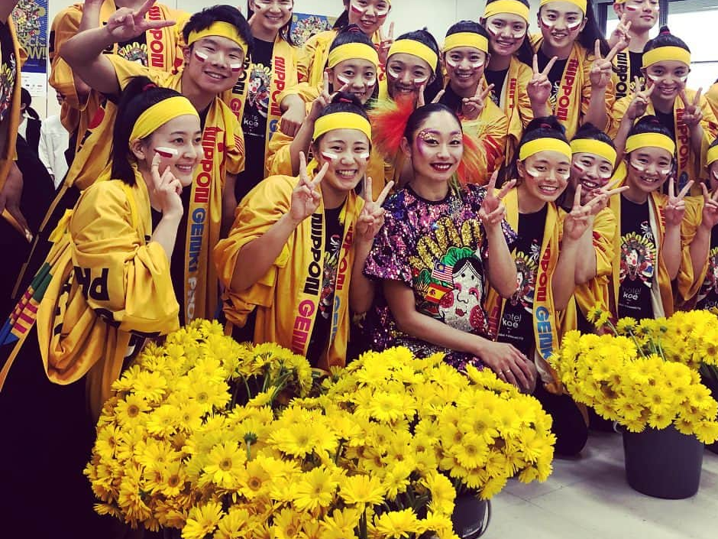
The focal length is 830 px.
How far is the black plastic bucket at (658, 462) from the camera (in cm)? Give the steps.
Endpoints: (624, 462), (702, 462)
Real span ≈ 25.5 cm
Apparent span = 702 - 624 = 78 px
Distance = focal length · real span / apparent span = 830 · 25.5 / 78 = 271.3 cm
